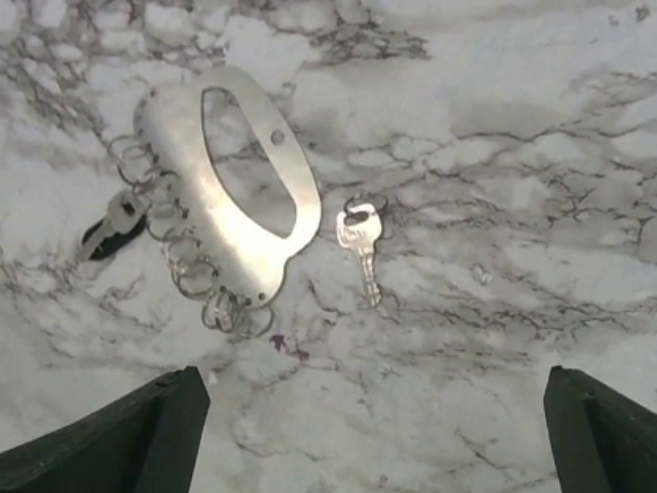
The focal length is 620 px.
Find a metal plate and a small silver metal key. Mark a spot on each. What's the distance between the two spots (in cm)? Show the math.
Metal plate: pixel (249, 255), depth ≈ 34.4 cm
Small silver metal key: pixel (123, 216), depth ≈ 36.8 cm
Offset across the image ≈ 8.5 cm
Depth offset = 36.8 - 34.4 = 2.4 cm
Total distance = sqrt(offset across the image^2 + depth offset^2) = sqrt(8.5^2 + 2.4^2) = 8.8 cm
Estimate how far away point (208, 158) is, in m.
0.354
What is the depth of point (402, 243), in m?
0.320
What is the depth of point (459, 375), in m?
0.308
